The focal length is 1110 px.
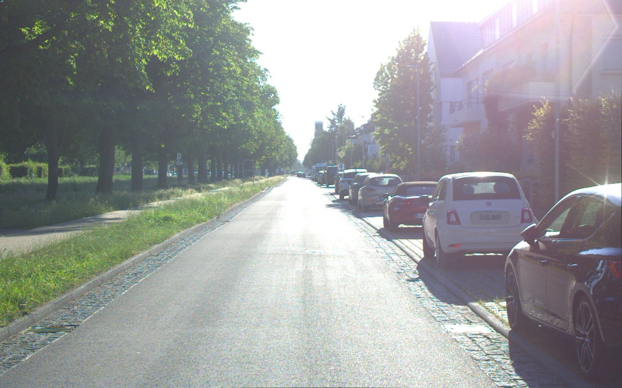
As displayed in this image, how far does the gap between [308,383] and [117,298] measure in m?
6.28

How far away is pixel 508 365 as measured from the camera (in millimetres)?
9148

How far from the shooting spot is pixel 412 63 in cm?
7448

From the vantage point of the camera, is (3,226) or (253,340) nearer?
(253,340)

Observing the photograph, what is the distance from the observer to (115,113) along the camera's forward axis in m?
44.8

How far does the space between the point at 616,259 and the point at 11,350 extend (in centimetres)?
551

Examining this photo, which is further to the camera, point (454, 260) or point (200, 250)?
point (200, 250)

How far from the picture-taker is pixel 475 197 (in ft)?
57.4

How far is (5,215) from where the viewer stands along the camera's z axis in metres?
28.9

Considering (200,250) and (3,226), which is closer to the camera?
(200,250)

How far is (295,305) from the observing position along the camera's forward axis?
42.6 feet

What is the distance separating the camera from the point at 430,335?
10767mm

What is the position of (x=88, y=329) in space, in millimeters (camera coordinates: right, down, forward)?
(-2269, 1433, 11420)

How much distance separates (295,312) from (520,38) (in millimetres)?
37869

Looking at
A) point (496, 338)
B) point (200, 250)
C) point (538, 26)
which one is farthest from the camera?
point (538, 26)

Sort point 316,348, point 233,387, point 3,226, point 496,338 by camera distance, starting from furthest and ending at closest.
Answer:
point 3,226 → point 496,338 → point 316,348 → point 233,387

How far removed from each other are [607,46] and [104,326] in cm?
3224

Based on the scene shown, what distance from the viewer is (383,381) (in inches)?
327

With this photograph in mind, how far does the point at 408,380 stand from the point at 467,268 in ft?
30.8

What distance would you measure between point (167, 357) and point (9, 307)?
2.98 meters

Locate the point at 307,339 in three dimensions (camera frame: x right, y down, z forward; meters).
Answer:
(-0.01, 1.39, 10.36)

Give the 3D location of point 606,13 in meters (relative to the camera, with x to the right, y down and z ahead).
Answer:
(10.81, -6.38, 40.30)

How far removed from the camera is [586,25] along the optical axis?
40.7 metres
